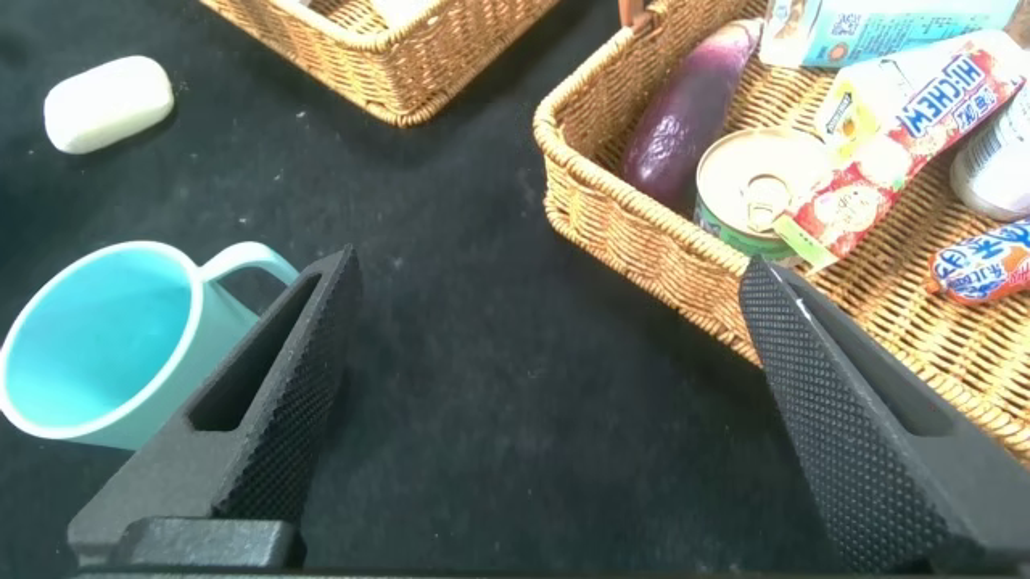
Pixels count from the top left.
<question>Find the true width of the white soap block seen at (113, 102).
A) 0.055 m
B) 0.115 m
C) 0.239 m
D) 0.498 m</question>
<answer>A)</answer>
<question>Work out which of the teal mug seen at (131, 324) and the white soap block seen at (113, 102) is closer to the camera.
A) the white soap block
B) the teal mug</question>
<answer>B)</answer>
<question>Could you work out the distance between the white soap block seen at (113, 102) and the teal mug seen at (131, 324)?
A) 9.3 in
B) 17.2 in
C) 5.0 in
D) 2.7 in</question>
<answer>A)</answer>
